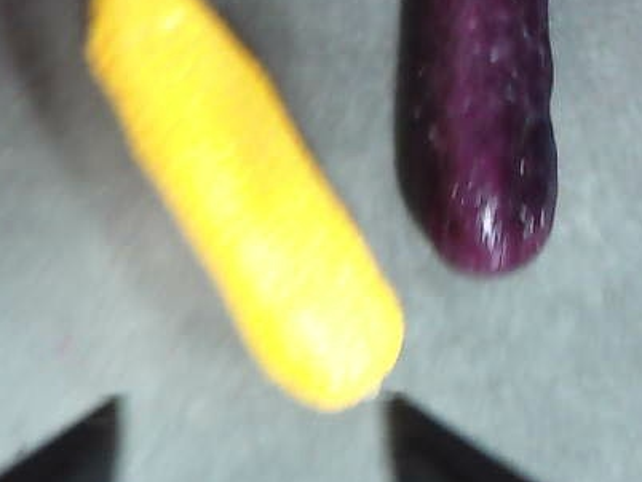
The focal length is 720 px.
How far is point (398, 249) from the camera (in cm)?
24.2
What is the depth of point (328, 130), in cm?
22.8
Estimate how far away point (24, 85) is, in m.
0.20
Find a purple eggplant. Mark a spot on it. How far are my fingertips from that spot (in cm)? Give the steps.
Where the fingertips would meet: pixel (254, 418), depth ≈ 13.3 cm
Purple eggplant: pixel (475, 142), depth ≈ 20.8 cm
Forward = object depth - fingertip depth = 20.8 - 13.3 = 7.5 cm
Right of the fingertips ≈ 6.3 cm
Down from the fingertips ≈ -6.4 cm
Straight-line distance = √(forward² + right² + down²) = √(7.5² + 6.3² + (-6.4)²) = 11.7 cm
